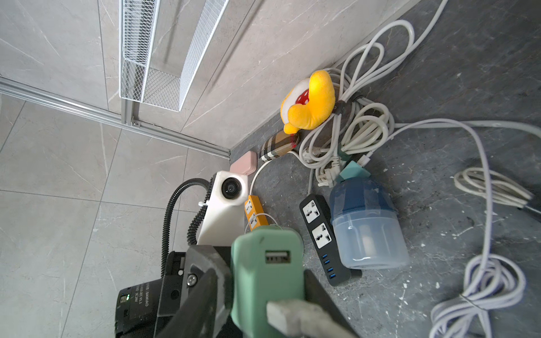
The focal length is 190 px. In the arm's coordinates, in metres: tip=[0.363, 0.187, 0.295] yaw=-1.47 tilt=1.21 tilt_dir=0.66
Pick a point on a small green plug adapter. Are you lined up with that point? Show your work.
Small green plug adapter: at (267, 250)
Where the gripper would land, going straight down: (261, 277)
Gap right in the picture ≈ 0.021 m
Gap up in the picture ≈ 0.010 m
Picture right, in the arm's axes = (cos(yaw), sin(yaw)) = (cos(-1.47), sin(-1.47)) = (0.101, -0.995)
Picture up, in the arm's axes = (-sin(yaw), cos(yaw)) = (0.995, 0.101)
Move = gap right * picture right + gap up * picture up = 0.021 * (0.101, -0.995) + 0.010 * (0.995, 0.101) = (0.012, -0.020) m
Target = tip + move = (0.363, 0.187) + (0.012, -0.020) = (0.375, 0.167) m
Distance to move = sqrt(0.012^2 + (-0.020)^2) = 0.023 m
Lined up (within 0.02 m)? 0.023 >= 0.02, so no
